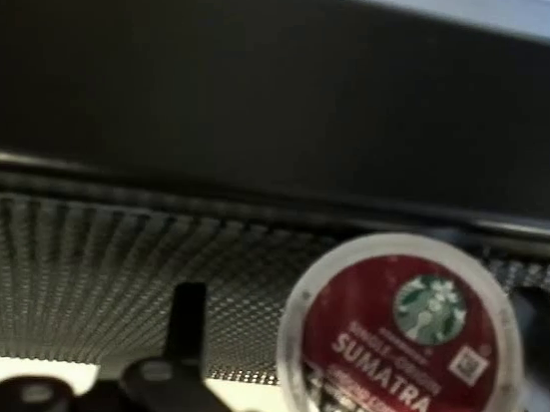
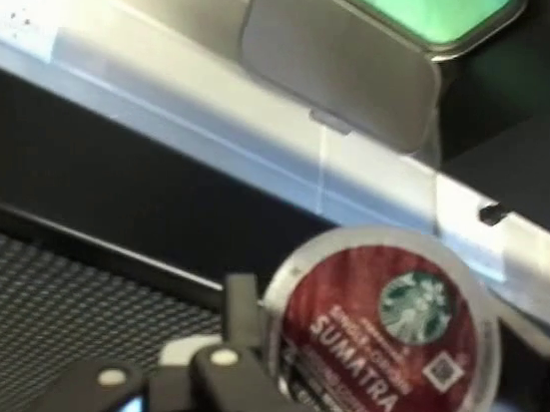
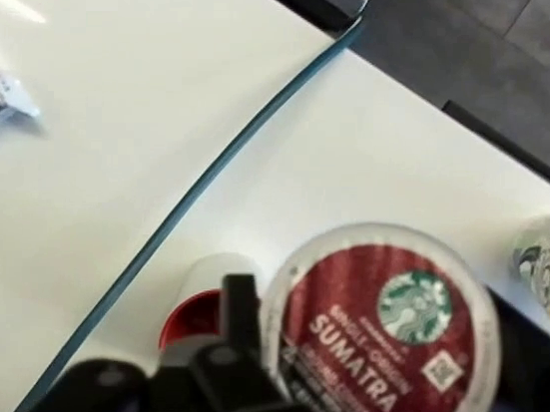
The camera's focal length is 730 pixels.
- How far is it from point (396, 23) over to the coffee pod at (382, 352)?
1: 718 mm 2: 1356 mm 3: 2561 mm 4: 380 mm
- 2
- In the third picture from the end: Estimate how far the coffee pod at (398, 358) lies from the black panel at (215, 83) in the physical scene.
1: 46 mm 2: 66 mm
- 2
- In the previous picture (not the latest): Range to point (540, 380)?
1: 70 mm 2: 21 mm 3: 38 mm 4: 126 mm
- 4
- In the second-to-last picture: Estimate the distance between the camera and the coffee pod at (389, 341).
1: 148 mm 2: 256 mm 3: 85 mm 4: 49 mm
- 1
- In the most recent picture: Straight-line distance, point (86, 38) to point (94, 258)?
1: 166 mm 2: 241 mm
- 1
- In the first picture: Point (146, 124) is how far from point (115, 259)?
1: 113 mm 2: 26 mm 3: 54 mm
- 3
